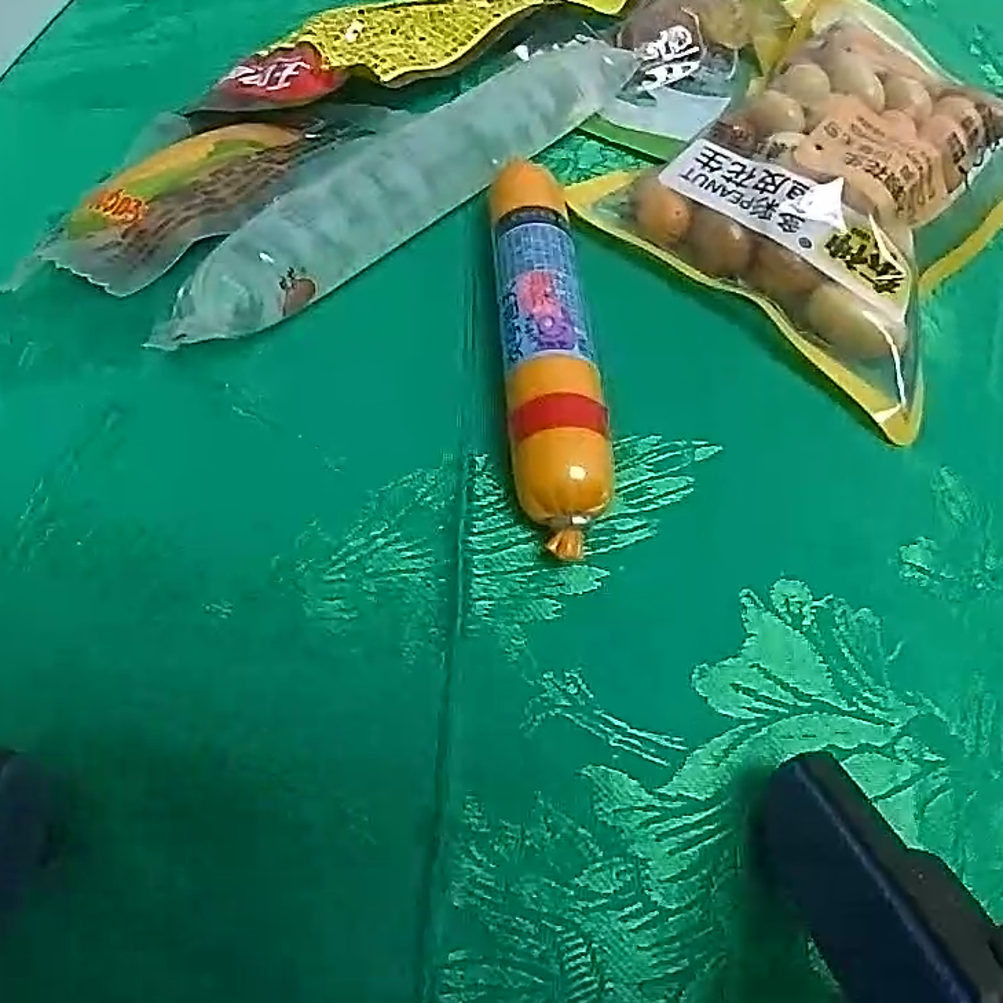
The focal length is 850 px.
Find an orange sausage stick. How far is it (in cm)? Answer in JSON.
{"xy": [549, 347], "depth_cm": 14.0}
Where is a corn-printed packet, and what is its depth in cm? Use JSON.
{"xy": [171, 202], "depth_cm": 15.7}
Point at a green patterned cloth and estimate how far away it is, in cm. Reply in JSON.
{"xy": [253, 670], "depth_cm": 12.3}
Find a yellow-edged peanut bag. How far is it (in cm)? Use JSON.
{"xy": [831, 189], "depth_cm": 15.7}
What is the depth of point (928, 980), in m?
0.062
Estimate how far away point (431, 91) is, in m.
0.212
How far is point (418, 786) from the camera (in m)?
0.113
